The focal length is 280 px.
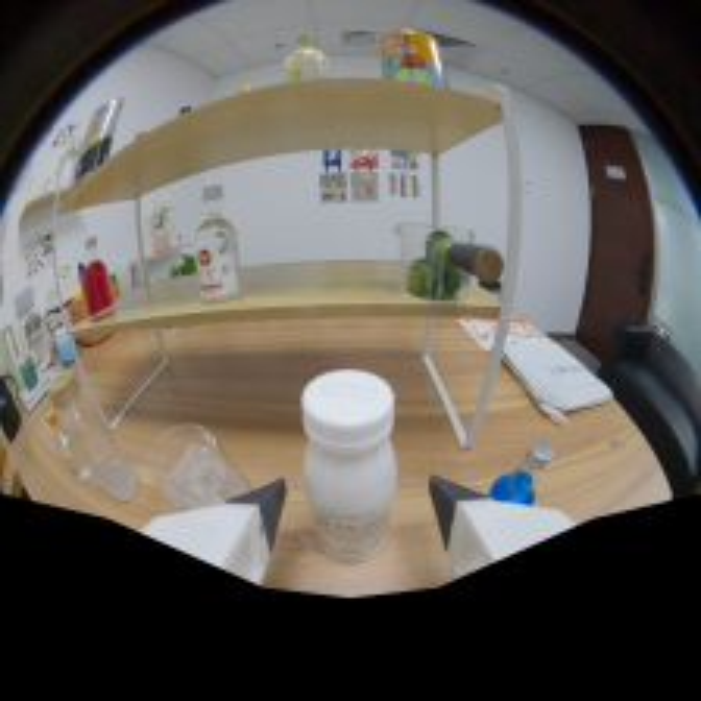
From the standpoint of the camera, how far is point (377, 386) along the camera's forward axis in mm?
108

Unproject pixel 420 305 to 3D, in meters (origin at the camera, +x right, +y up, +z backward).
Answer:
(0.050, 0.034, -0.188)

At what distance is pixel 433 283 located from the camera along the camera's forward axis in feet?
0.60

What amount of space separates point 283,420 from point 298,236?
1831mm

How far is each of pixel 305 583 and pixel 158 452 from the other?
0.499 feet

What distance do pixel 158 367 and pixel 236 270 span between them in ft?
1.19

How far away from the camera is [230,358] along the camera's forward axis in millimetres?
452

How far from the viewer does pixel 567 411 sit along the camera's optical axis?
0.942 feet

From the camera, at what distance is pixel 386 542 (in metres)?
0.18

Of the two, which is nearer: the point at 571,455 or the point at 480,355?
the point at 571,455

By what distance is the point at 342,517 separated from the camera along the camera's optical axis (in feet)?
0.37

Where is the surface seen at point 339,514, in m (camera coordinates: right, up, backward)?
(-0.005, -0.077, -0.113)

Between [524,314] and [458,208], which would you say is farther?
[524,314]

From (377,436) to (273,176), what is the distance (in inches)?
82.54

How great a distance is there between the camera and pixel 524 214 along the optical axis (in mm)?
1721

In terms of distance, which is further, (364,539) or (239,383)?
(239,383)

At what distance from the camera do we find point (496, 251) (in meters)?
0.12
